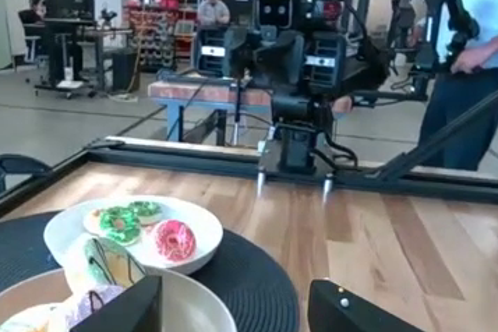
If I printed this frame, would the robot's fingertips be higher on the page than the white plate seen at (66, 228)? No.
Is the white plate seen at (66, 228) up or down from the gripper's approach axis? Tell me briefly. It's down in the gripper's frame.
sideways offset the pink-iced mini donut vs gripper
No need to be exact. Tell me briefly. Should be 4 cm to the left.
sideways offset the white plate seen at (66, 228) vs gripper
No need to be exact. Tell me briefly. Should be 17 cm to the left.
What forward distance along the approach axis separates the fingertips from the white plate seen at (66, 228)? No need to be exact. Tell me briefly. 39 cm along the approach axis.
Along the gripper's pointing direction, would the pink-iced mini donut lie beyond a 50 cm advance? no
